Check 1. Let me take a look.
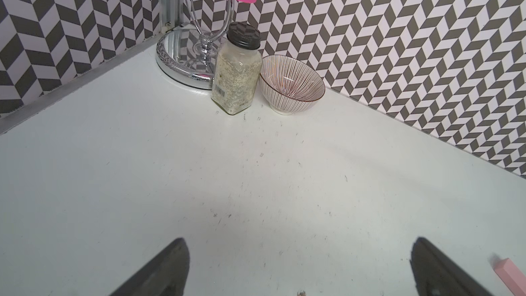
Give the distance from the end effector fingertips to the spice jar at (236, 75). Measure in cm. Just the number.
24.2
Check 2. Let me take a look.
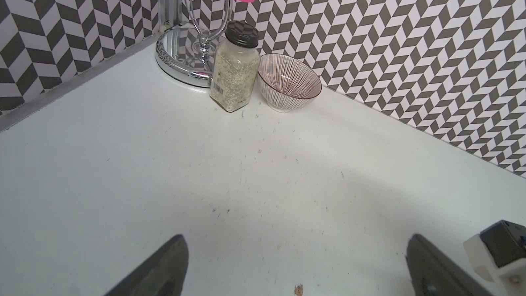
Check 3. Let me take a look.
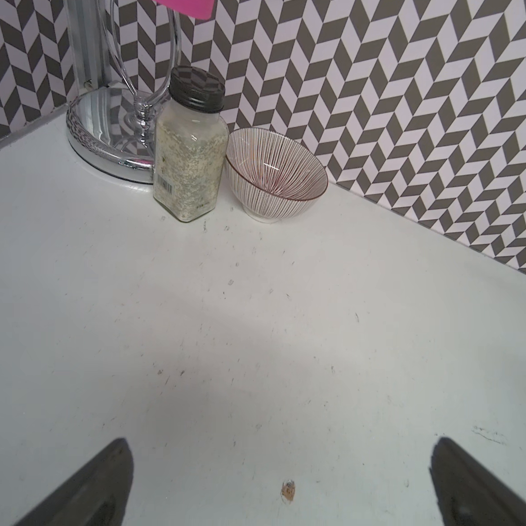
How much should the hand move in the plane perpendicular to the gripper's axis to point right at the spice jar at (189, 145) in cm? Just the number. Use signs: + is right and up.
-6.7, +7.1
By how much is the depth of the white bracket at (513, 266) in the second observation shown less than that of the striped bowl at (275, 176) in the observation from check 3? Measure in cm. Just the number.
19.1
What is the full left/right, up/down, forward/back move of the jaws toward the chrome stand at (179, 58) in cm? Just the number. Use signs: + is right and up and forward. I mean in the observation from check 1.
-18.5, +1.0, +31.0
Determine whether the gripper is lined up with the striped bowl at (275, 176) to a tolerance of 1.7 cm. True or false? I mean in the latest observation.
false
